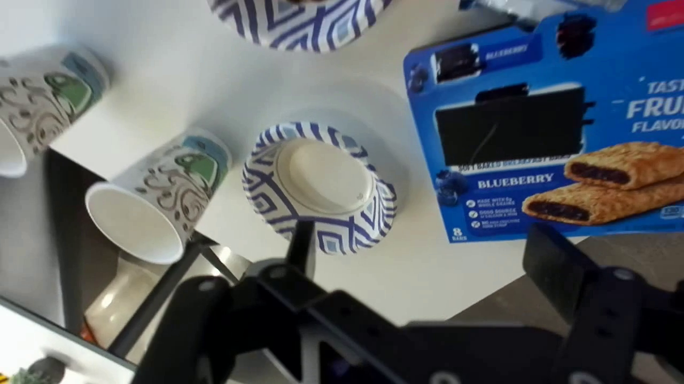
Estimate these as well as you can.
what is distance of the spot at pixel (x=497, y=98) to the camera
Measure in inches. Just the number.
9.8
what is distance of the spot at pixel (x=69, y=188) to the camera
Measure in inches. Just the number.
41.3
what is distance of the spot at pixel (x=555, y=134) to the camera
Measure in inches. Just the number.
10.0
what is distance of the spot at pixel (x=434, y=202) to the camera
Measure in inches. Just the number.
14.3
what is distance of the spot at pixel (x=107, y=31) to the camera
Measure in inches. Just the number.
13.5
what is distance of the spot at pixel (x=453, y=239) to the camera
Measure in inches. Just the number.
13.3
